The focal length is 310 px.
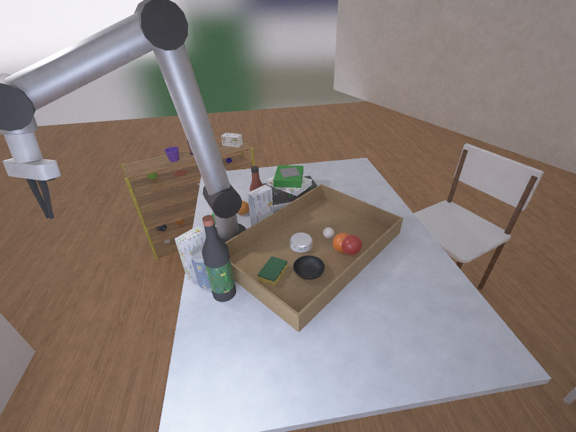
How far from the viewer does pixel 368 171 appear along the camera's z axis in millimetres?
1660

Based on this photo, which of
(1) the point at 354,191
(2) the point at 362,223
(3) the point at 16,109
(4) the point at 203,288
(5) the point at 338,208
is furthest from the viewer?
(1) the point at 354,191

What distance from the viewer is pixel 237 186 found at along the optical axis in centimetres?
157.1

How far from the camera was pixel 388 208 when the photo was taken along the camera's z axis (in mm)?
1370

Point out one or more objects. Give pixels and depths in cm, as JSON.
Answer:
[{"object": "bowl", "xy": [309, 267], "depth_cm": 108.1}, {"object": "tile", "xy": [289, 172], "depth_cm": 140.2}, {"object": "box", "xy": [260, 204], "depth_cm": 118.9}]

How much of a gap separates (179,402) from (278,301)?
0.34 metres

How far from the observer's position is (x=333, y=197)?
1386mm

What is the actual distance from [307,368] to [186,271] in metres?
0.50

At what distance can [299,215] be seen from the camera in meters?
1.34

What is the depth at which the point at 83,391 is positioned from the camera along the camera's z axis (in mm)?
1552

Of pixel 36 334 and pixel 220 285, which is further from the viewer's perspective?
pixel 36 334

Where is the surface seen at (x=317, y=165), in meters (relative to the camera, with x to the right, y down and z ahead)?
(0.164, -0.285, 1.734)

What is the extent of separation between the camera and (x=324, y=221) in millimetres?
1302

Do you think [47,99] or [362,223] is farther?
[362,223]

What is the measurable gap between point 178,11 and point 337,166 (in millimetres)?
1138

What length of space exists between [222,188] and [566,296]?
2.23m

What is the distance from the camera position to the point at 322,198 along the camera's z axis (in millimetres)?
1440

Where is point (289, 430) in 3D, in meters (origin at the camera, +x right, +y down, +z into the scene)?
(0.002, 0.489, 0.706)
